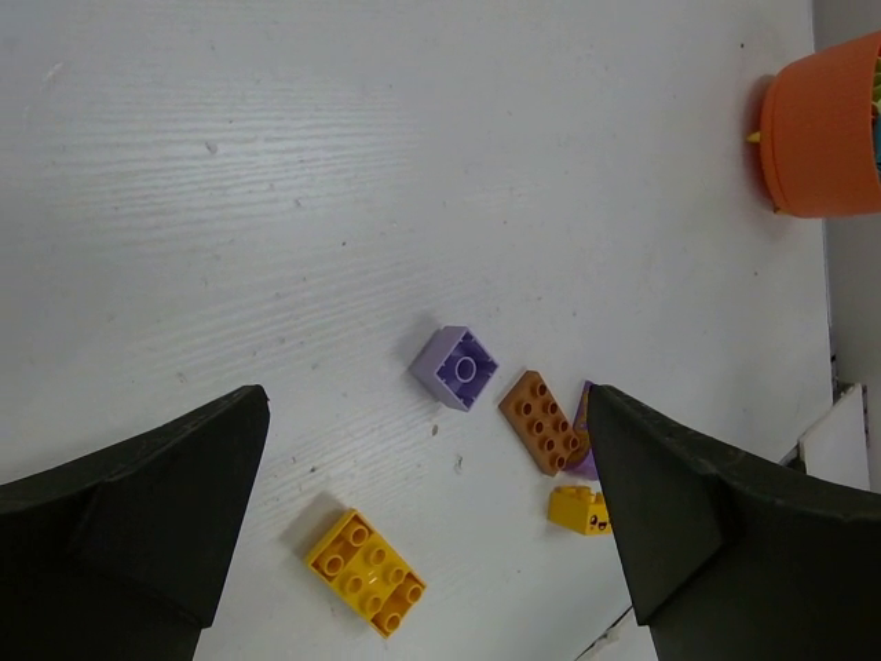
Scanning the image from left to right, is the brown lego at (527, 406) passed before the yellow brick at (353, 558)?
no
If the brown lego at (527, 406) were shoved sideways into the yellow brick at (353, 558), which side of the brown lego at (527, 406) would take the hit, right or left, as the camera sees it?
left
